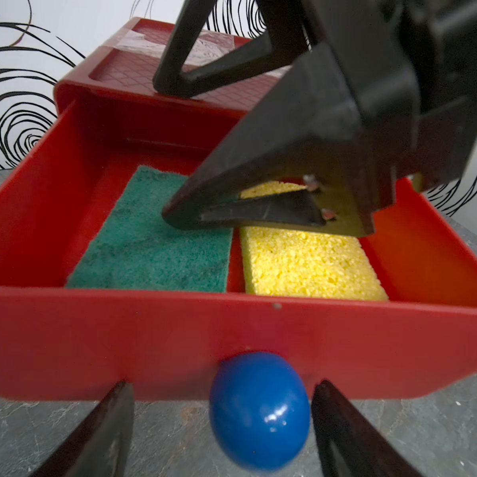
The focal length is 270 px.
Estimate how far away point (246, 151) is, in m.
0.07
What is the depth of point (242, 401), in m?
0.07
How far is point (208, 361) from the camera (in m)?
0.09
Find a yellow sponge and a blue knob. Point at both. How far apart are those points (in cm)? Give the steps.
Yellow sponge: at (294, 264), depth ≈ 13.4 cm
Blue knob: at (257, 401), depth ≈ 7.4 cm
Gap across the image ≈ 4.0 cm
Depth gap = 13.4 − 7.4 = 6.0 cm
Total distance = √(gap across the image² + depth gap²) = √(4.0² + 6.0²) = 7.2 cm
